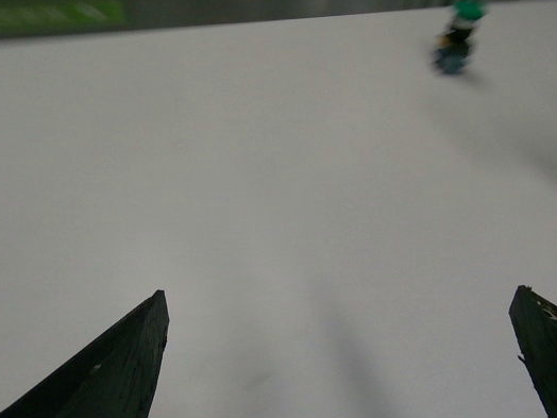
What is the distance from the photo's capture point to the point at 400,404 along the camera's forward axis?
0.244m

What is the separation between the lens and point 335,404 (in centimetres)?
24.3

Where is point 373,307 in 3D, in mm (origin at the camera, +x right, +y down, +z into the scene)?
(66, 69, 291)

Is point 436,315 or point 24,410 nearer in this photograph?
point 24,410

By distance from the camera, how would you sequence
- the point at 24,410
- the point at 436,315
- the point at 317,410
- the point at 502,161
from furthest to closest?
the point at 502,161 → the point at 436,315 → the point at 317,410 → the point at 24,410

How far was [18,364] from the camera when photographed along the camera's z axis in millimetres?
257

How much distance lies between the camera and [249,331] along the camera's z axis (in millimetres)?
275

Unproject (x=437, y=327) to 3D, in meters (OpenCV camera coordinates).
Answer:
(0.109, 0.081, 0.283)

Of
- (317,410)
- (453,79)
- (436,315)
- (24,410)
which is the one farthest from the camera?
(453,79)

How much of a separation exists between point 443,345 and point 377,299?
0.172 feet

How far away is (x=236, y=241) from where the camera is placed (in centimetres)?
32.8

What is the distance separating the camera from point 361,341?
0.894ft

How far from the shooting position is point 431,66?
0.553 meters

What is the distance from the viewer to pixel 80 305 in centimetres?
28.7

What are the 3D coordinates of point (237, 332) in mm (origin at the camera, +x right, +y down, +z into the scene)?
(-26, 80, 274)

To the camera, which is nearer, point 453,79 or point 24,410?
point 24,410

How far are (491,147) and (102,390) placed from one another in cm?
44.8

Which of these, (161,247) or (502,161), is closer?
(161,247)

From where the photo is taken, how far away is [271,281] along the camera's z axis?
0.995 ft

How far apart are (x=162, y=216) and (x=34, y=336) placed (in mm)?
121

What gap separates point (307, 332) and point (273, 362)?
30 millimetres

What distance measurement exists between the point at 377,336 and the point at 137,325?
0.221m
